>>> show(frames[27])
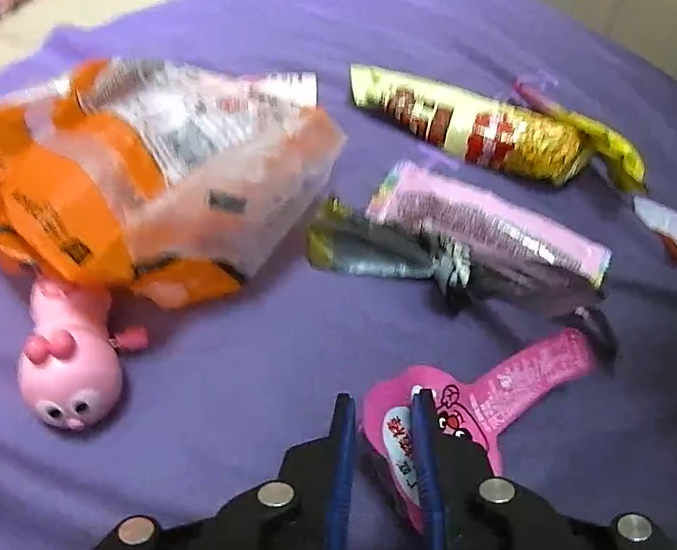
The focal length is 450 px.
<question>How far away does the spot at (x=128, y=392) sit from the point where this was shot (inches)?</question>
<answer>5.6 inches</answer>
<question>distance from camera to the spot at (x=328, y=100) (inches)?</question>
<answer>10.8 inches</answer>
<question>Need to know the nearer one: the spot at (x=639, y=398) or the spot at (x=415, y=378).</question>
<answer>the spot at (x=415, y=378)</answer>
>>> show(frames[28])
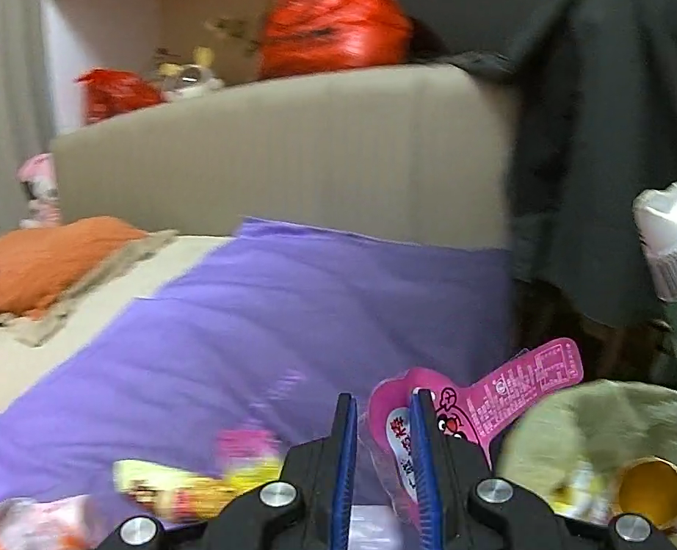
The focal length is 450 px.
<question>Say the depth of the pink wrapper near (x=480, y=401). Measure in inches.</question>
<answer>5.4 inches</answer>
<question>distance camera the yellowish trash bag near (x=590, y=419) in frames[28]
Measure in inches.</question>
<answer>13.2 inches</answer>
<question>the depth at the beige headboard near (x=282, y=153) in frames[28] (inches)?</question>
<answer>36.6 inches</answer>
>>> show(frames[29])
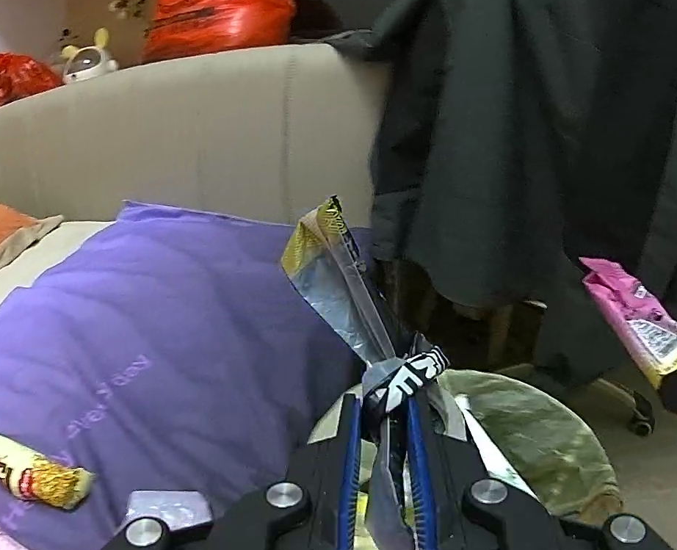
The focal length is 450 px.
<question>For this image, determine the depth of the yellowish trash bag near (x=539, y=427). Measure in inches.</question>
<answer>13.6 inches</answer>
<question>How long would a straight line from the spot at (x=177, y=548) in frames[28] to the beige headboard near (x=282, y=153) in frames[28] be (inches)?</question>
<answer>36.2 inches</answer>
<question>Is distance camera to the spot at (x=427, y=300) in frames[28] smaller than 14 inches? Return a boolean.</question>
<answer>false</answer>
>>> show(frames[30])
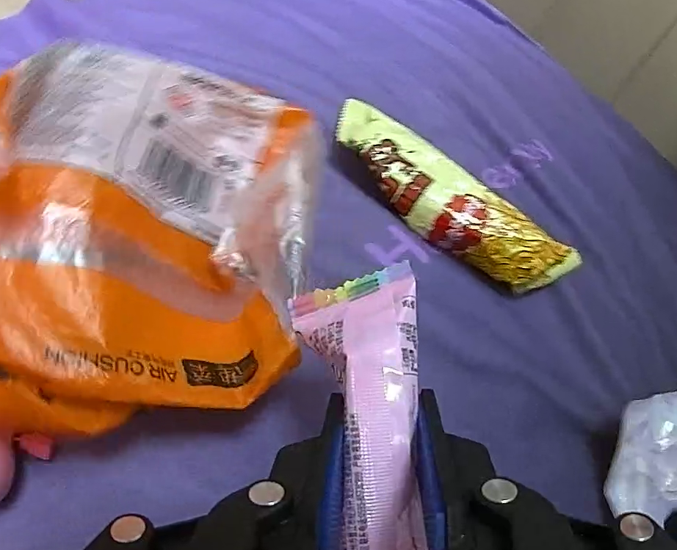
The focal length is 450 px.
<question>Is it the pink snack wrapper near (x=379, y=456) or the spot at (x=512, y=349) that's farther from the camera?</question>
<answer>the spot at (x=512, y=349)</answer>
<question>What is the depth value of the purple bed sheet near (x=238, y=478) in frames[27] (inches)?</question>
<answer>5.0 inches</answer>
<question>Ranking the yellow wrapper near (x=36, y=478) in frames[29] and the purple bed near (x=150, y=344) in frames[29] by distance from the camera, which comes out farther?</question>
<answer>the purple bed</answer>
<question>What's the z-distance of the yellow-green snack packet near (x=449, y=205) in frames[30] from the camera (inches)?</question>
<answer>8.8 inches</answer>
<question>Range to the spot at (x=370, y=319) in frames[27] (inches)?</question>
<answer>6.8 inches</answer>
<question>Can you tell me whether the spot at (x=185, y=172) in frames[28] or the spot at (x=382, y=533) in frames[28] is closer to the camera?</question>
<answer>the spot at (x=382, y=533) in frames[28]</answer>
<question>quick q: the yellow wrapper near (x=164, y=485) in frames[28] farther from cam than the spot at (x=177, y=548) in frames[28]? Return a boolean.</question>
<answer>true</answer>
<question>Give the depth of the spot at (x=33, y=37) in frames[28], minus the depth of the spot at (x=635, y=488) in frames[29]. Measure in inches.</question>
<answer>34.7 inches</answer>
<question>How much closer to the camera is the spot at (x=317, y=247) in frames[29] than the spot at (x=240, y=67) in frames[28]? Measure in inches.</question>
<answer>54.4 inches</answer>
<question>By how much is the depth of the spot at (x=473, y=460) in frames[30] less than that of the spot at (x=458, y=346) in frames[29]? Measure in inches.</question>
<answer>45.3 inches</answer>
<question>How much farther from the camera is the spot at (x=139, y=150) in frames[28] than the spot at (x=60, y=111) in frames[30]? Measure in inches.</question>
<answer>39.0 inches</answer>
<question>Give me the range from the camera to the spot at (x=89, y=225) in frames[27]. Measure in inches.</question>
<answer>5.5 inches</answer>
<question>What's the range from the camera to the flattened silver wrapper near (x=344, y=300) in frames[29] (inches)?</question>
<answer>5.3 inches</answer>
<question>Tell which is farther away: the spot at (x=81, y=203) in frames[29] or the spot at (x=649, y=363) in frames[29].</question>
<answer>the spot at (x=81, y=203) in frames[29]</answer>
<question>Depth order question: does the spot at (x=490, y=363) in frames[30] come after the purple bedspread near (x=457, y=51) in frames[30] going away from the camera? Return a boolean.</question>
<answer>false</answer>
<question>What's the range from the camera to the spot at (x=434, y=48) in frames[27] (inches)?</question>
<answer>14.7 inches</answer>
